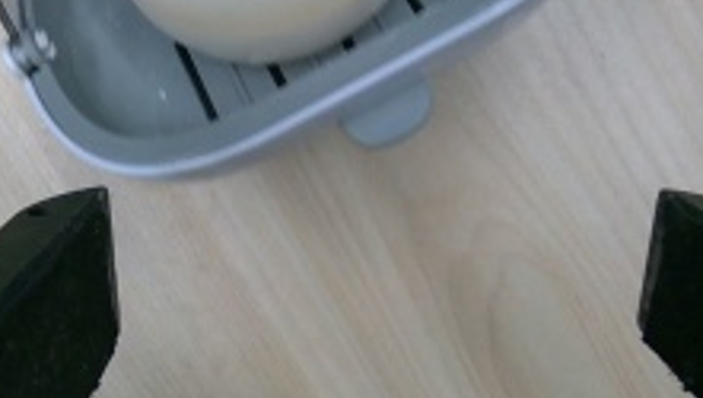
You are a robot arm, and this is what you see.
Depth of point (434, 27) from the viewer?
12.9 centimetres.
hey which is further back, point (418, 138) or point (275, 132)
Point (418, 138).
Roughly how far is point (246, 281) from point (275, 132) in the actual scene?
8.1 centimetres.
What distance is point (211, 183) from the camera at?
19.4 centimetres.
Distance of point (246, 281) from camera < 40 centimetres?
Yes.
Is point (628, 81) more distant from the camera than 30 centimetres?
No.
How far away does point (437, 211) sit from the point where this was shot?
19.8 centimetres.
